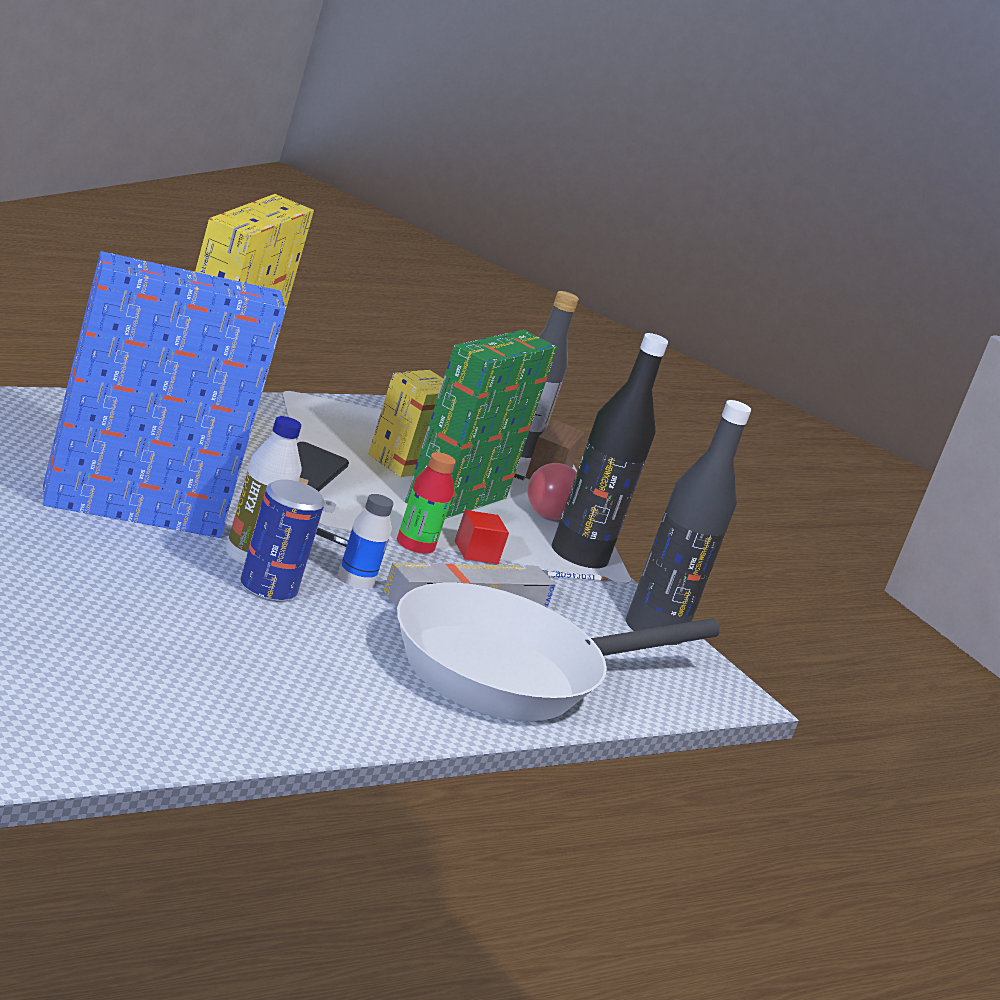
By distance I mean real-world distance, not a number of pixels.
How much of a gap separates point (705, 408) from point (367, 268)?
1.037 m

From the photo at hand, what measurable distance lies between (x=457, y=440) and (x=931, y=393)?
359.9 cm

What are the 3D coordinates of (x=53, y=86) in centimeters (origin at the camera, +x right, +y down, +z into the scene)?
(-116.7, -108.1, 581.4)

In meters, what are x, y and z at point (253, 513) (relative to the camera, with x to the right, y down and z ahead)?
(-0.275, 0.015, 2.486)

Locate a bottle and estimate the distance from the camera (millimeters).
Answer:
(428, 505), 2647 millimeters

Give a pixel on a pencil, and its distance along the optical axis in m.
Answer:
[575,576], 2.738 m

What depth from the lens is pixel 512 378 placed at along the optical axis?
9.047ft

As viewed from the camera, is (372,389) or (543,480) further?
(372,389)

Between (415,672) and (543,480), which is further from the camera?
(543,480)

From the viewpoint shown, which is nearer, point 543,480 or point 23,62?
point 543,480

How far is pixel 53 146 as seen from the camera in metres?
5.929

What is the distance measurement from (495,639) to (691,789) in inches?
65.40

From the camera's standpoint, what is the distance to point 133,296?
2398 millimetres

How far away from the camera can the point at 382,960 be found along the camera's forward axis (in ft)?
10.926

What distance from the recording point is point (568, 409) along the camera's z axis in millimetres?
5726

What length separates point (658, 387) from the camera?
6.099 meters

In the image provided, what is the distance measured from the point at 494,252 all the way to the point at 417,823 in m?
3.224

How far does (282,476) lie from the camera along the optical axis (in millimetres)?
2468

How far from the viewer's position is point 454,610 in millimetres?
2520
